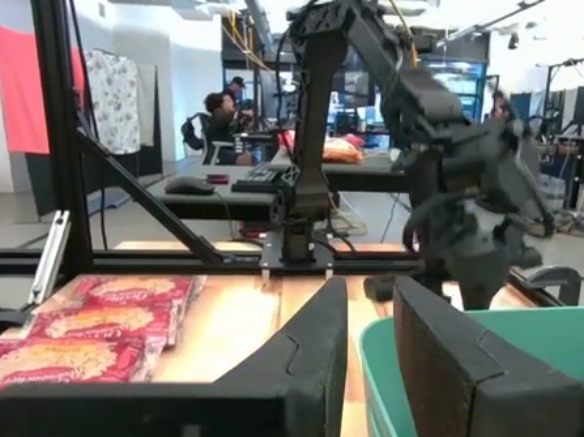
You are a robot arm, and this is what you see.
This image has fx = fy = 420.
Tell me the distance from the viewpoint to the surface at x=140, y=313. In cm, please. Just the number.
57.8
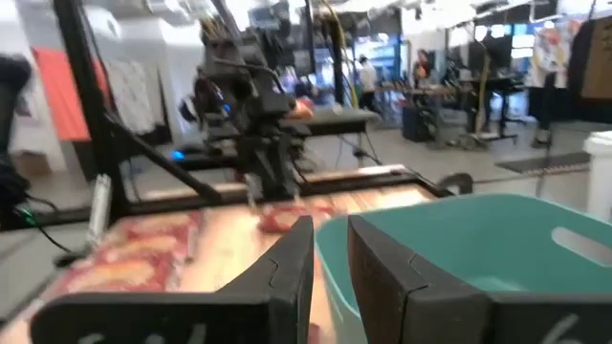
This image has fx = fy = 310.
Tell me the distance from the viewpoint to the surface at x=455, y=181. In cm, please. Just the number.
69.3
